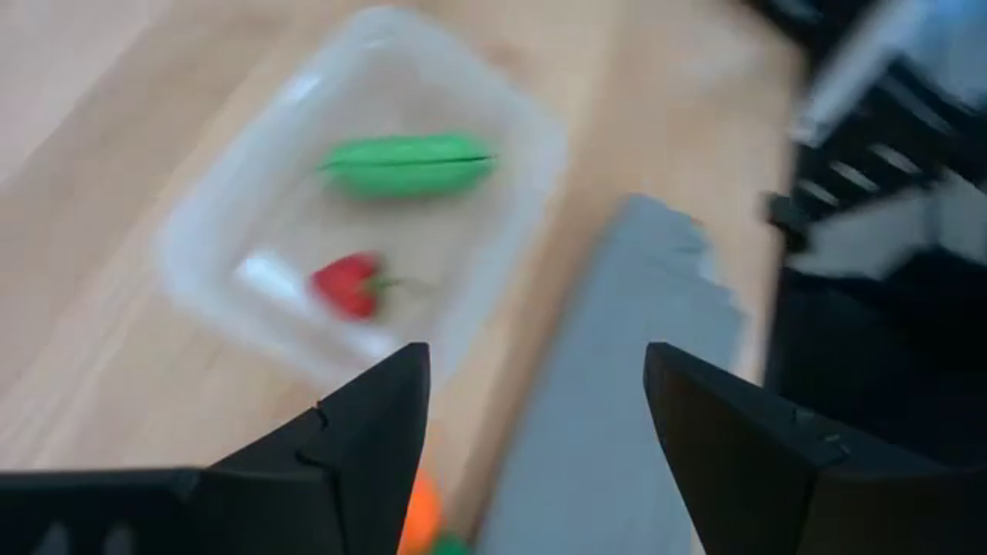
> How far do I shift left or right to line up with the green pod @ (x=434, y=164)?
1.7 in to the left.
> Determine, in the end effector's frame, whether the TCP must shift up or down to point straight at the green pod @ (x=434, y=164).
Up.
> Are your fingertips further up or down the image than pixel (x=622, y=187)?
Down.
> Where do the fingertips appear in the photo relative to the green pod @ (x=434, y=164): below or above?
Below.
